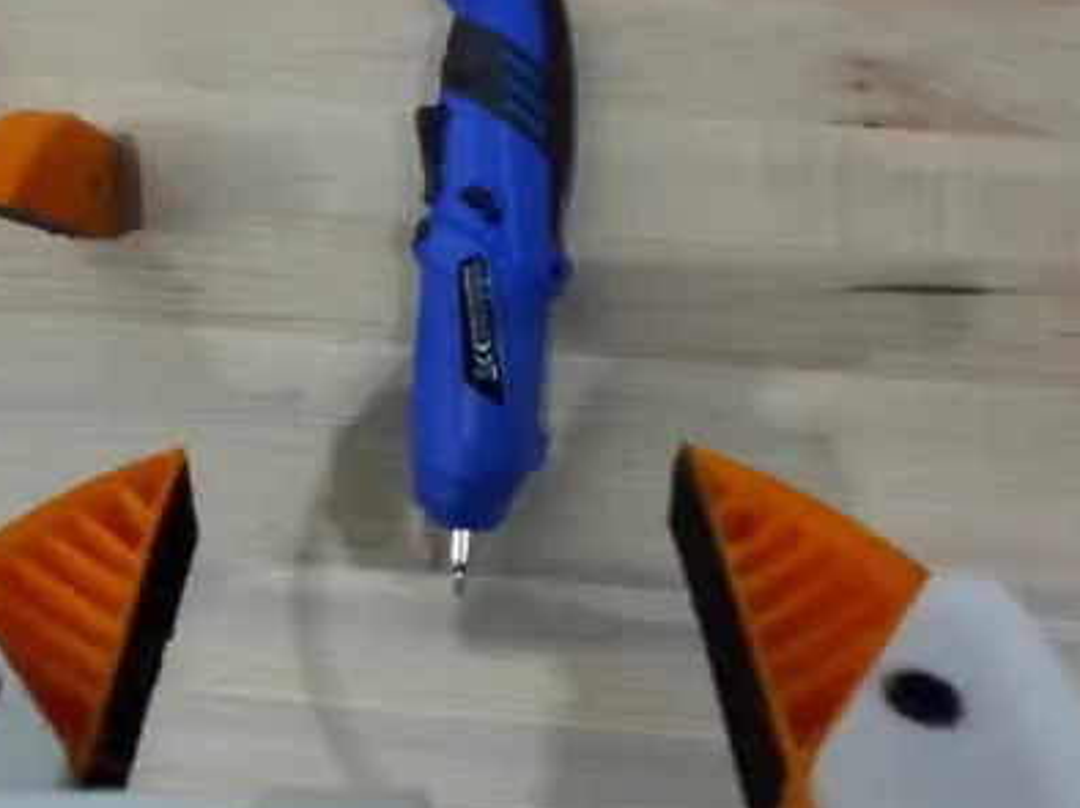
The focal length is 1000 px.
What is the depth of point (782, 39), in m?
0.370
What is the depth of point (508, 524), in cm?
38.7
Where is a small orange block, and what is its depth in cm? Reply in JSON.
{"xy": [39, 168], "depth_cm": 32.0}
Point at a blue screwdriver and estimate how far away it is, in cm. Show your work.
Position in the image: (497, 124)
Opposite edges: (421, 269), (572, 270)
Apparent size = √((572 - 421)² + (270 - 269)²) = 151 px
Actual size ≈ 5.4 cm
Distance = focal length · actual size / apparent size = 1000 · 5.4 / 151 = 35.8 cm
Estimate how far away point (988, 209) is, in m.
0.369
